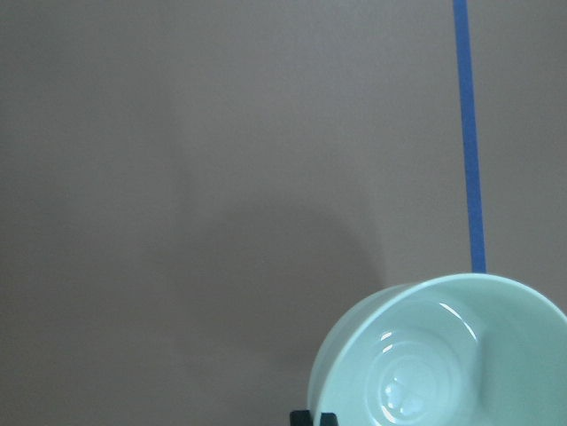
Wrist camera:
[request] Where along the depth axis is the spot at (110,299), counting from the camera? (Unit: inches) Answer in JSON.
[reply] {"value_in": 8.9}
[request] From the spot at (143,380), how far is the spot at (164,165)? (Unit: inches) Answer in JSON.
[reply] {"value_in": 4.7}
[request] Kindly provide the distance between the spot at (317,401) and the spot at (110,299). (Unit: inches) Answer in JSON.
[reply] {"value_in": 5.1}
[request] Distance from camera to the spot at (376,187): does it exceed 13 in? Answer in JSON.
[reply] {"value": false}
[request] I'm wondering how far the spot at (297,171) is from the spot at (376,187). (Unit: inches) Answer in JSON.
[reply] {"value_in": 2.0}
[request] In this picture, how far from the camera is the spot at (297,171)? (Unit: inches) Answer in JSON.
[reply] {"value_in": 9.6}
[request] How far does the camera sit from the spot at (256,207)? (Unit: inches) Answer in JSON.
[reply] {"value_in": 9.5}
[request] Please tell me the depth of the spot at (317,401) as seen from the camera. (Unit: inches) Answer in JSON.
[reply] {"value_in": 6.4}
